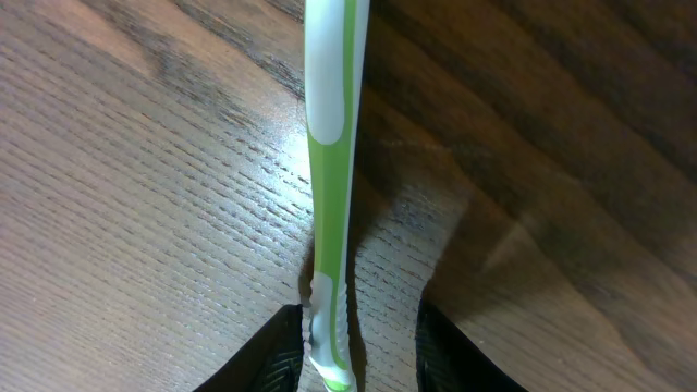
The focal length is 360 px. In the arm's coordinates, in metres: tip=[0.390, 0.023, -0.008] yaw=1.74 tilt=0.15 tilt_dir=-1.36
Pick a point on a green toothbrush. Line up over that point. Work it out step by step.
Green toothbrush: at (328, 163)
Going straight down, the gripper lands at: (348, 317)
Error right in the picture ≈ -0.004 m
Error up in the picture ≈ 0.045 m
Picture right, in the arm's axes = (cos(yaw), sin(yaw)) = (cos(1.74), sin(1.74)) = (-0.168, 0.986)
Picture up, in the arm's axes = (-sin(yaw), cos(yaw)) = (-0.986, -0.168)
Move = error right · picture right + error up · picture up = -0.004 · (-0.168, 0.986) + 0.045 · (-0.986, -0.168) = (-0.044, -0.012) m
New position = tip + move = (0.390, 0.023) + (-0.044, -0.012) = (0.346, 0.011) m
Distance to move = √((-0.044)² + (-0.012)²) = 0.046 m
Lined up already (within 0.02 m)? 0.046 ≥ 0.02, so no
